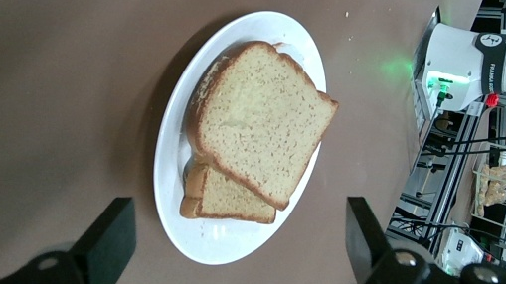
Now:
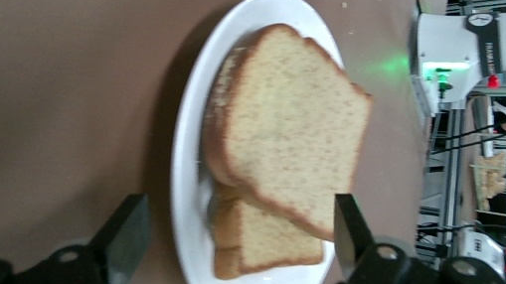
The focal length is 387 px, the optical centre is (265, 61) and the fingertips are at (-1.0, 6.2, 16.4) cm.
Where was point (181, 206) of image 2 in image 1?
[161, 163]
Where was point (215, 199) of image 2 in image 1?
[192, 160]
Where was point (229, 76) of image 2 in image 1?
[211, 78]
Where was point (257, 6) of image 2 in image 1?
[248, 23]
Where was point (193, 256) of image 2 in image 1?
[166, 198]
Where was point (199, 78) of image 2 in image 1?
[188, 76]
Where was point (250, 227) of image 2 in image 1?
[212, 186]
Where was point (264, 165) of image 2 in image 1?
[228, 145]
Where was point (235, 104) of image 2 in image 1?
[211, 99]
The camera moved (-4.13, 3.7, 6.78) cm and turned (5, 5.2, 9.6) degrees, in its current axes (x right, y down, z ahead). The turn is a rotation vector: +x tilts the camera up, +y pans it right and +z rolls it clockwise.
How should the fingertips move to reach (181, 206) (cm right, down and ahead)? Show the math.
In image 1: (161, 163)
Lens distortion: small
Corrected for the turn = (161, 163) rotated by (-5, -5.2, -9.6) degrees = (141, 223)
Shift in x = 141 - 181 = -40 px
Pixels from centre = 141 - 265 = -124 px
Depth = (focal length · move right - pixels from centre · move ahead) / shift = (387 · (-4.13) - (-124) · 6.78) / (-40) = (-1598.31 - (-840.72)) / (-40) = -757.59 / (-40) = 18.9 cm
Right of the camera = (x - centre x) · depth / focal length = (181 - 265) · 18.9 / 387 = -4.1 cm
Down from the camera = (y - centre y) · depth / focal length = (206 - 61) · 18.9 / 387 = 7.1 cm
From the fingertips = (right, down, depth) - fingertips = (-4.1, 7.1, 18.9) - (-1.0, 6.2, 16.4) = (-3.1, 0.9, 2.5) cm
Would the fingertips close on that exact spot? no
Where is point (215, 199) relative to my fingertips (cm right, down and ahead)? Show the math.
In image 1: (192, 160)
Lens distortion: small
Corrected for the turn = (192, 160) rotated by (-5, -5.2, -9.6) degrees = (174, 214)
Shift in x = 174 - 215 = -41 px
Pixels from centre = 174 - 265 = -91 px
Depth = (focal length · move right - pixels from centre · move ahead) / shift = (387 · (-4.13) - (-91) · 6.78) / (-41) = (-1598.31 - (-616.98)) / (-41) = -981.33 / (-41) = 23.9 cm
Right of the camera = (x - centre x) · depth / focal length = (215 - 265) · 23.9 / 387 = -3.1 cm
Down from the camera = (y - centre y) · depth / focal length = (199 - 61) · 23.9 / 387 = 8.5 cm
From the fingertips = (right, down, depth) - fingertips = (-3.1, 8.5, 23.9) - (-1.0, 6.2, 16.4) = (-2.1, 2.3, 7.5) cm
Would the fingertips close on that exact spot? no
